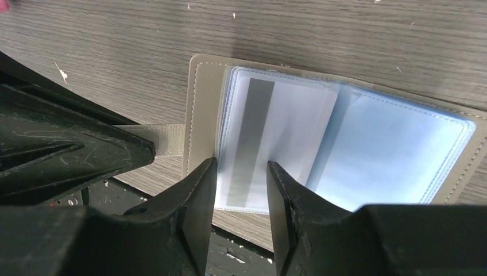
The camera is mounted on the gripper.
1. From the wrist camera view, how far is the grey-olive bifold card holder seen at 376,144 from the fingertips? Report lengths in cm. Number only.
7.6
